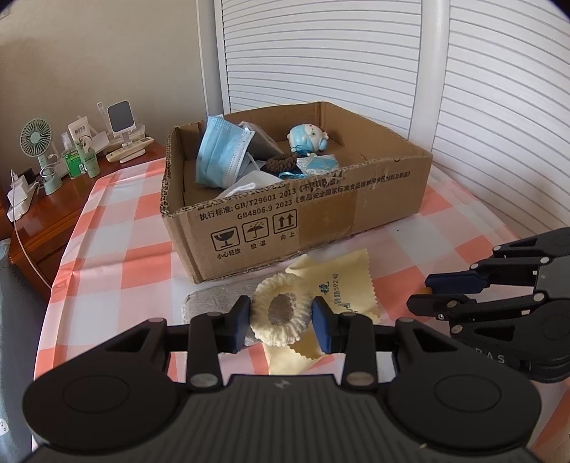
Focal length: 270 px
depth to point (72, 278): 220 mm.
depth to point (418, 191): 249 mm.
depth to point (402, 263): 231 mm.
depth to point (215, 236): 193 mm.
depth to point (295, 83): 625 mm.
